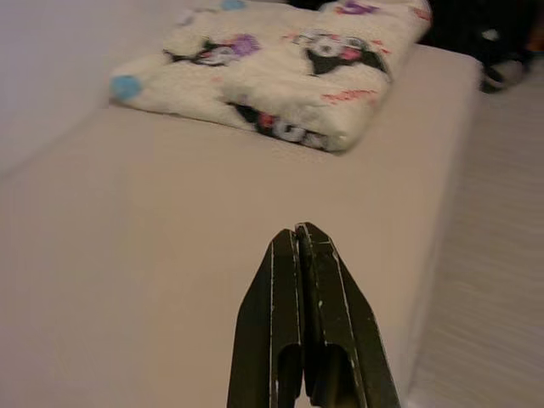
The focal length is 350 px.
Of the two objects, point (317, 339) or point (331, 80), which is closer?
point (317, 339)

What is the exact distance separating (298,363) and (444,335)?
935 mm

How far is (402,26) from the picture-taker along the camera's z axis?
2.943 feet

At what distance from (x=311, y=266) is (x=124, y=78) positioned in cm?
94.0

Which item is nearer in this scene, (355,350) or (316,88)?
(355,350)

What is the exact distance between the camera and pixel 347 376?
0.216ft

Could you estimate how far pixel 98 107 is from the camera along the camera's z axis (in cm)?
90.1

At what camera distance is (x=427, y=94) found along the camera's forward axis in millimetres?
841

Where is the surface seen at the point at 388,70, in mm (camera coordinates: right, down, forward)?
(263, -308, 803)

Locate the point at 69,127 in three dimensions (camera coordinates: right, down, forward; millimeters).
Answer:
(-502, -189, 854)

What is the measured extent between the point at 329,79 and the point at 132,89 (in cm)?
49.4

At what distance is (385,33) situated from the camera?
858mm

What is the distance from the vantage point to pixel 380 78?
769mm

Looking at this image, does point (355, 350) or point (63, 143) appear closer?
point (355, 350)

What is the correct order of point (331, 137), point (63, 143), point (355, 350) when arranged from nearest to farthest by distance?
point (355, 350) < point (331, 137) < point (63, 143)

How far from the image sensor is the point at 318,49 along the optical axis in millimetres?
805

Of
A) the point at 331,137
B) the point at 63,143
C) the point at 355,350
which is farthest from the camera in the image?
the point at 63,143

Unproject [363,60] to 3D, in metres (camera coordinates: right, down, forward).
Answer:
(0.199, -0.322, 0.783)

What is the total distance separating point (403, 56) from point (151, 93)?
2.077ft

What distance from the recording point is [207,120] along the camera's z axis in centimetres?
79.9

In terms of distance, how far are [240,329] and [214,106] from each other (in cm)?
76.5

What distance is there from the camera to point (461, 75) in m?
0.897
